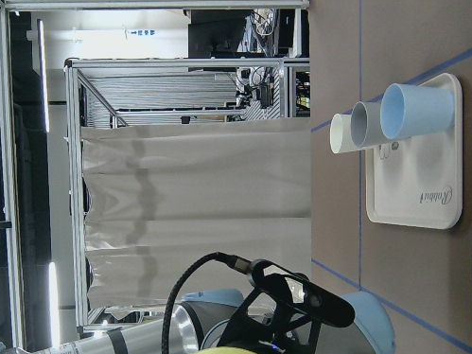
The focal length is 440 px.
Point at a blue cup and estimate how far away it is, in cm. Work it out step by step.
Pixel: (413, 111)
Edge pixels: (417, 86), (417, 134)
Apparent span = 134 - 86 = 48 px
Actual span ≈ 6.4 cm
Depth = focal length * actual span / apparent span = 440 * 6.4 / 48 = 58.7 cm
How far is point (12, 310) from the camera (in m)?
1.34
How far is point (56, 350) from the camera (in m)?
0.65
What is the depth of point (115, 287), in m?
1.99
